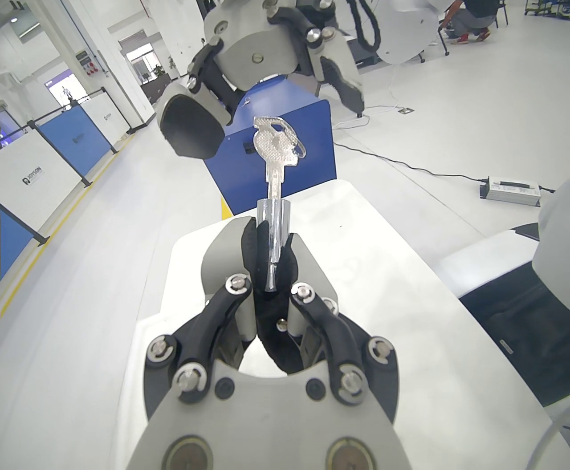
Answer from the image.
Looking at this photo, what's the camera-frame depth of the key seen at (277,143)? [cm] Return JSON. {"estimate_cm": 13.2}
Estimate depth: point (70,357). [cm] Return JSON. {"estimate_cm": 124.6}
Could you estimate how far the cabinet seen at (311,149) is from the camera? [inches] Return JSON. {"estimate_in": 26.3}
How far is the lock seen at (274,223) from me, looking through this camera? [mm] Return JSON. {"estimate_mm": 119}
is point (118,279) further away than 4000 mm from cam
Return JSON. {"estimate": false}
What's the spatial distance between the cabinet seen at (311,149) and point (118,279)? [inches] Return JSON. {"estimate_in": 67.5}
